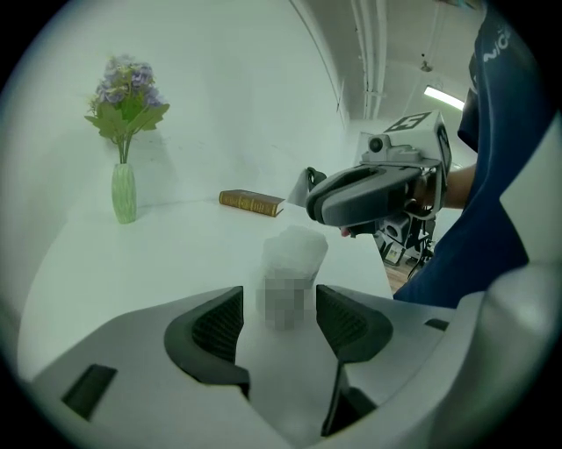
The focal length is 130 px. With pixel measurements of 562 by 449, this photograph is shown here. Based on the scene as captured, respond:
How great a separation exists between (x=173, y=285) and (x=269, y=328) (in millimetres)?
121

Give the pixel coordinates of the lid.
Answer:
[298,244]

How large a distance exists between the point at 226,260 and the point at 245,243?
0.07 meters

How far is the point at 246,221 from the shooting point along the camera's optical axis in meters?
0.37

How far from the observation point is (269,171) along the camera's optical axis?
0.77 meters

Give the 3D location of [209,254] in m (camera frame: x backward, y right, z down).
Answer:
(-0.197, -0.118, 0.050)

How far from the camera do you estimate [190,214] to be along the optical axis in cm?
33.2

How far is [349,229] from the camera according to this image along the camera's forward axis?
153 millimetres

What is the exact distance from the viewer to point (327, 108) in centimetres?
122.9

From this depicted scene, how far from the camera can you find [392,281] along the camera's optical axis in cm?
138.4

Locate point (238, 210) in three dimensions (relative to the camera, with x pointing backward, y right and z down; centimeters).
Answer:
(-45.8, -15.5, -5.0)

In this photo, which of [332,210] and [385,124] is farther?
[385,124]

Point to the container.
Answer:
(281,274)

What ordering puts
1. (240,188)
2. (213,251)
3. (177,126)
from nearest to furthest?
(213,251)
(177,126)
(240,188)

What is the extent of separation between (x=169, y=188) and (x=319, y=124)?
1451 millimetres

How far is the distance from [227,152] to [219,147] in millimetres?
47

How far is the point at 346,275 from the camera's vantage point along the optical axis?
0.22 m

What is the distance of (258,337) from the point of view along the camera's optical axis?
9.9cm

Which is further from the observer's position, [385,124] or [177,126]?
[385,124]
